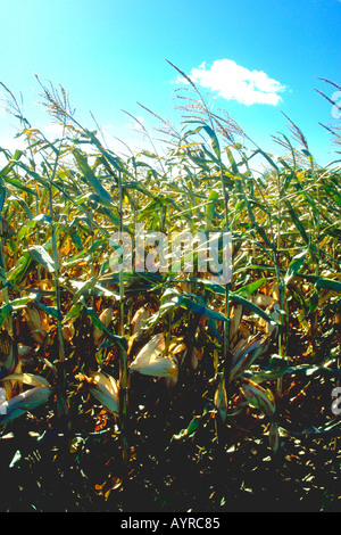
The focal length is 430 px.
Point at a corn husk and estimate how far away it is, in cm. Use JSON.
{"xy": [247, 354], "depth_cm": 209.4}
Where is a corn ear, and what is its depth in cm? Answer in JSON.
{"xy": [155, 360], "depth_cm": 204.9}
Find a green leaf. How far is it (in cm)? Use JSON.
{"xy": [91, 177], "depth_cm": 195.7}
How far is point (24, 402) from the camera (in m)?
1.95
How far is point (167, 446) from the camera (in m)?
2.30
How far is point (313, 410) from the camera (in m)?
2.59
